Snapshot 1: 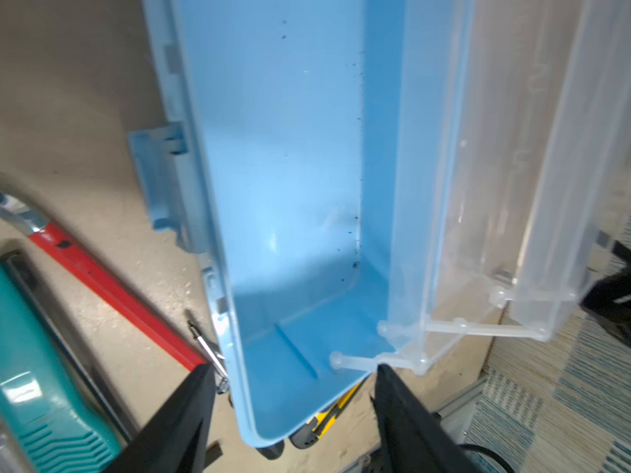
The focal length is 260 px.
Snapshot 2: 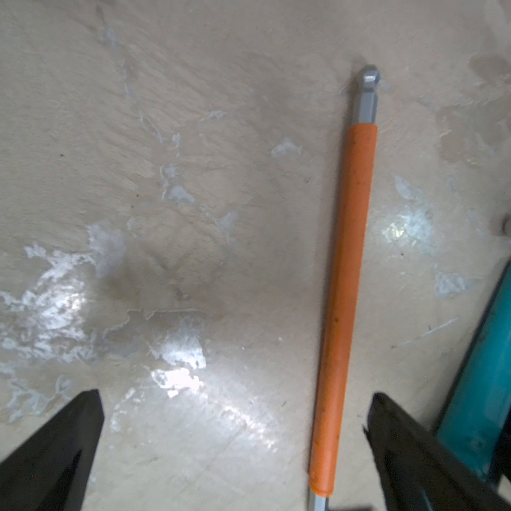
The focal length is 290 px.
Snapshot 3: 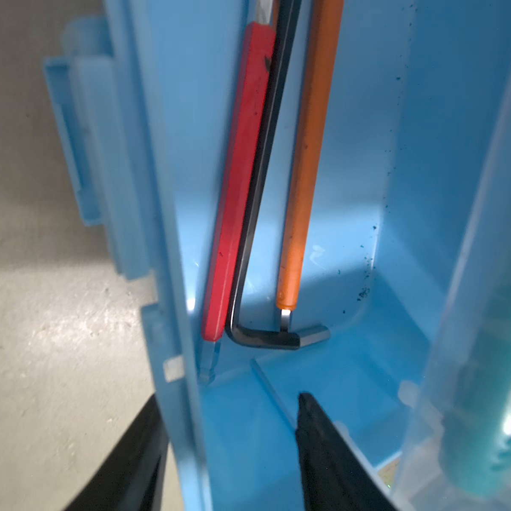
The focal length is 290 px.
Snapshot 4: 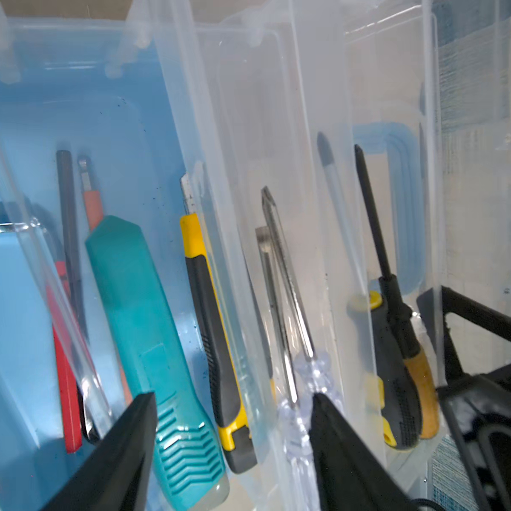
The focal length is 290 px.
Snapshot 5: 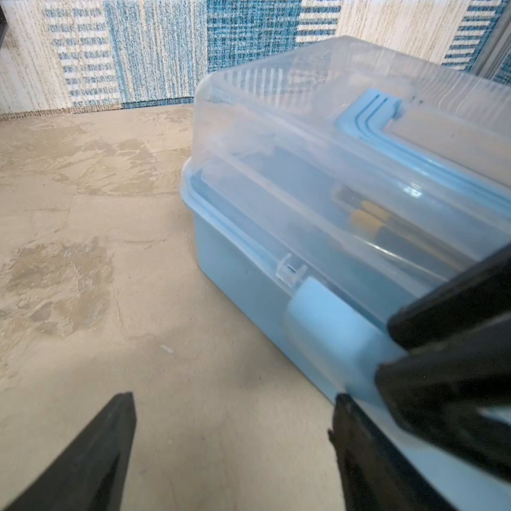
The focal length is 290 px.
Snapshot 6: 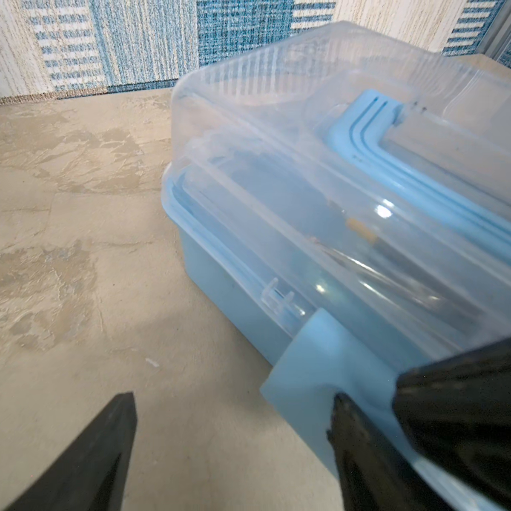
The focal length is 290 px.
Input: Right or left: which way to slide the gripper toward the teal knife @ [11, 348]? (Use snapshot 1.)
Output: left
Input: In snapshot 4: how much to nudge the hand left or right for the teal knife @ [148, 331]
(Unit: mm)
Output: left 39mm
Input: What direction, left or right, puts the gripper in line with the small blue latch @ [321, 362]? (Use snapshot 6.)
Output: right
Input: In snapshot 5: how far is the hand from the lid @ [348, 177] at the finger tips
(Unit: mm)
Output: 87mm
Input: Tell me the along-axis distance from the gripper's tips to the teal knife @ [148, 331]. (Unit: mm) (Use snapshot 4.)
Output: 44mm
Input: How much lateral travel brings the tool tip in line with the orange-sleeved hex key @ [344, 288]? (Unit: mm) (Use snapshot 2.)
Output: right 49mm
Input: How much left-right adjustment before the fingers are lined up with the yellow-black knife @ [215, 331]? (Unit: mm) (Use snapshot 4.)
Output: left 8mm
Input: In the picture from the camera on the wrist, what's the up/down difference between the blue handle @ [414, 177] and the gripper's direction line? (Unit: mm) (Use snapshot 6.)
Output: up 64mm
